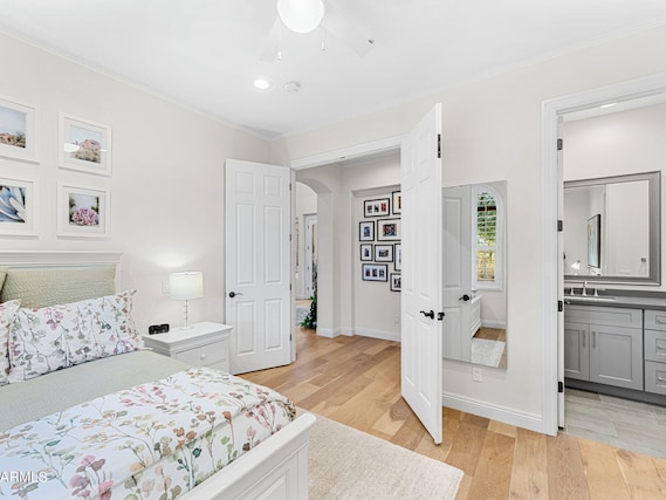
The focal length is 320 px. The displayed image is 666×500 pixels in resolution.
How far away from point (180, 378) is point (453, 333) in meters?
2.13

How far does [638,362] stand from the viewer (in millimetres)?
2701

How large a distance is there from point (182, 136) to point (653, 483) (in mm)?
4275

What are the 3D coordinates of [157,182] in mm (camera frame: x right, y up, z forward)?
(-1582, 612, 2871)

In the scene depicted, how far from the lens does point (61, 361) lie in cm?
167

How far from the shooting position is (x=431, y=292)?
2263mm

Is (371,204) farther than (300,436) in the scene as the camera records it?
Yes

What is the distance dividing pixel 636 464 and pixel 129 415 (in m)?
2.81

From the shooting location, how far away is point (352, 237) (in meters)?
5.05

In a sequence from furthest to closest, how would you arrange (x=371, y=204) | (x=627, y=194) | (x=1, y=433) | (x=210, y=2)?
1. (x=371, y=204)
2. (x=627, y=194)
3. (x=210, y=2)
4. (x=1, y=433)

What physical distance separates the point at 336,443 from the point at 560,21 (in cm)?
310

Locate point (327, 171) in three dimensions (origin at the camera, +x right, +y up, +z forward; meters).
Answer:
(-0.08, 1.20, 4.83)

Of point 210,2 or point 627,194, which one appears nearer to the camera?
point 210,2

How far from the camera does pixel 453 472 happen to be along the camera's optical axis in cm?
188

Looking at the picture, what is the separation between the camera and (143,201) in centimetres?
277

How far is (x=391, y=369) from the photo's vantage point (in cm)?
357

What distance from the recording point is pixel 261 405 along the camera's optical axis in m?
1.30

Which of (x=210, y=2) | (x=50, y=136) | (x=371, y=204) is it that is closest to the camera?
(x=210, y=2)

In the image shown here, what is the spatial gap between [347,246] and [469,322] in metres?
2.68

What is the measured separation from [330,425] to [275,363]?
4.57 ft

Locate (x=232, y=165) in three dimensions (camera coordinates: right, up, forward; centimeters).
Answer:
(-109, 92, 346)

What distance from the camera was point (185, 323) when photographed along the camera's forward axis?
9.62 ft

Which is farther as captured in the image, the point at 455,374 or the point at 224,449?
the point at 455,374
